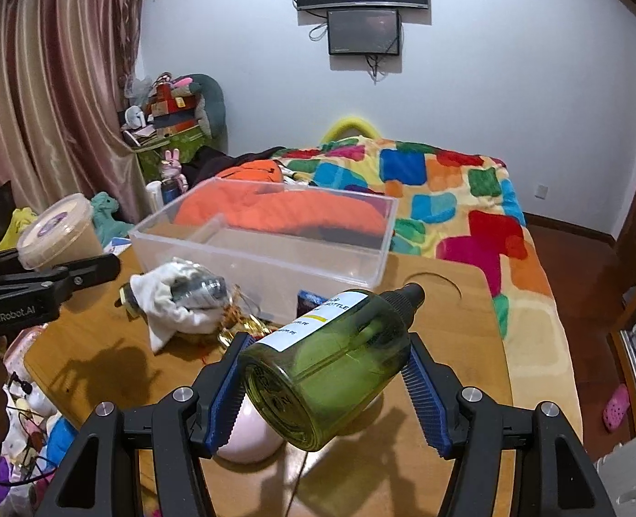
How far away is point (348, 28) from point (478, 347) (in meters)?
1.61

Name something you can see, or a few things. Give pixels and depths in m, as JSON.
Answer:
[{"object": "tilted green bottle", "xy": [330, 366], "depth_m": 0.075}, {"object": "bed", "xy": [458, 192], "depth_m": 0.669}]

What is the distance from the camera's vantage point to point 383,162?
82.3 centimetres

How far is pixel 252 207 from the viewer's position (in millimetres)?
378

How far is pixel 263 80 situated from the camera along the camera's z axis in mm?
1519

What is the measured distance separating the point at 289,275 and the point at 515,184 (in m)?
1.88

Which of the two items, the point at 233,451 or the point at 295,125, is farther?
the point at 295,125

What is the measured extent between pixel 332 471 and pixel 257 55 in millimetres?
1940

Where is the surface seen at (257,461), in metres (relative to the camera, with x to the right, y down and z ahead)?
(-0.037, 0.122, 0.138)

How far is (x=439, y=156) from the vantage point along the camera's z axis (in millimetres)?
765

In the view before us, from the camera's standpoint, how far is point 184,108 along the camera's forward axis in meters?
1.48

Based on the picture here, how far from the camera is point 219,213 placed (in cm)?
39.4

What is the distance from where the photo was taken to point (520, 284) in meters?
0.44

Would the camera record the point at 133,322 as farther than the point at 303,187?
No

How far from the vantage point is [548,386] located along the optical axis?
0.28 metres

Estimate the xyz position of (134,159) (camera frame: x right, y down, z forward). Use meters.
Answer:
(-1.229, -0.674, 1.532)

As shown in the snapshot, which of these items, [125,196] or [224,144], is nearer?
[125,196]

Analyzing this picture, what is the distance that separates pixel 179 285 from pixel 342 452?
177mm
